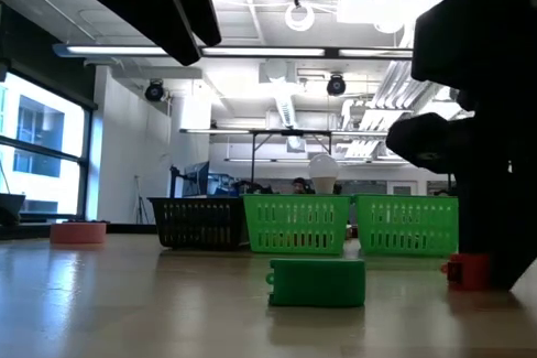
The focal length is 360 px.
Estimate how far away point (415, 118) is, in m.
0.25
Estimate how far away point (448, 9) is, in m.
0.17
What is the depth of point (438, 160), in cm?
29.2
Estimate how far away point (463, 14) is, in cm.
16.2
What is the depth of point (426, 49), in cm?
18.2
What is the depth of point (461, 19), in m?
0.16
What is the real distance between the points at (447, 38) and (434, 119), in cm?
8.3
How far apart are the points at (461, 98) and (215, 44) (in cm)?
17.2
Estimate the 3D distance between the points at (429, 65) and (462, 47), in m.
0.02
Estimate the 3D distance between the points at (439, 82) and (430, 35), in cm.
3.2
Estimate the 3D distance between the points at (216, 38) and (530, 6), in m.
0.19
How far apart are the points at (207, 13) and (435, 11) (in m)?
0.15
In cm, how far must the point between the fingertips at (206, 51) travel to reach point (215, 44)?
2.8
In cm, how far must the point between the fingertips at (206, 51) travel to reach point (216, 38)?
2.9
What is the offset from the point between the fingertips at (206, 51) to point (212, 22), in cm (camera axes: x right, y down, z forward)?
-0.1, -2.6, 1.7
